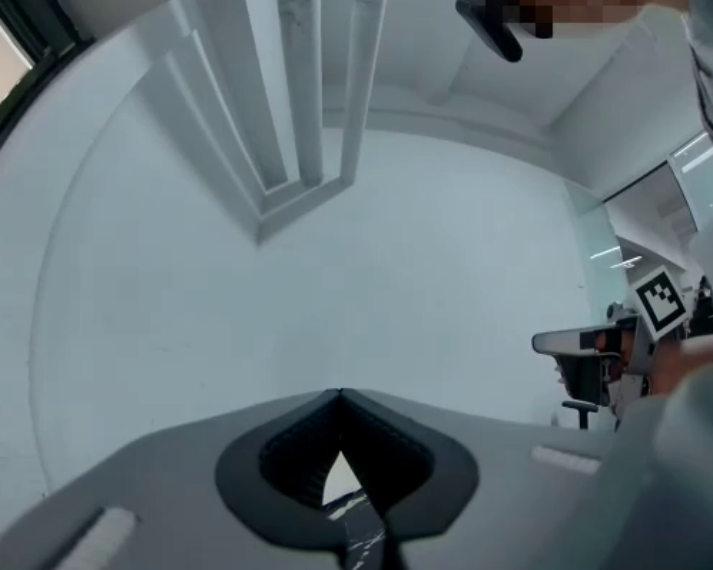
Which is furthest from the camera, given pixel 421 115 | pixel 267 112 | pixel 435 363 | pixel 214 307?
pixel 421 115

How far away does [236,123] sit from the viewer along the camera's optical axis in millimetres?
723

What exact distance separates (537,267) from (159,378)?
6.535 ft

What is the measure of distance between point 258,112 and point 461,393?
1685mm

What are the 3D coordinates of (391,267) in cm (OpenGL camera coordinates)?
(19.0, 9.7, -115.7)

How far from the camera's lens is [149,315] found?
0.37 m

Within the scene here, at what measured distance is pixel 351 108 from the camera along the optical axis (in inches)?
29.58

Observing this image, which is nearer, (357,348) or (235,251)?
(235,251)

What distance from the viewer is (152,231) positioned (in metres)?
0.38

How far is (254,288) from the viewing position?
105.6 cm

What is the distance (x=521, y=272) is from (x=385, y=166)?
1.14m

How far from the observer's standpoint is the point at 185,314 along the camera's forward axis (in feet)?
1.68

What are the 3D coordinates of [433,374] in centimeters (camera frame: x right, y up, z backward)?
(40.0, -46.3, -104.4)

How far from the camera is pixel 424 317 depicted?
1.11 metres

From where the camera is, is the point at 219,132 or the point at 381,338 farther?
the point at 381,338

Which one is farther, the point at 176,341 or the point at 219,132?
the point at 219,132

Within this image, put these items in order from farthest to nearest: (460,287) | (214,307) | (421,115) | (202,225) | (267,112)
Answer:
(421,115) → (460,287) → (267,112) → (214,307) → (202,225)

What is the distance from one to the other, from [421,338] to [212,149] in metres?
1.23

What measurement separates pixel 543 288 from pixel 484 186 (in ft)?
2.71

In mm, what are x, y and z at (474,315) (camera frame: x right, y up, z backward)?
(669, -173, -1139)

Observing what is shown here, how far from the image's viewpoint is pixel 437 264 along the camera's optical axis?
1188mm

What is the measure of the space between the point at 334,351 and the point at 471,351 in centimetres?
74.8

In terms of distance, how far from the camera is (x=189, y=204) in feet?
1.68
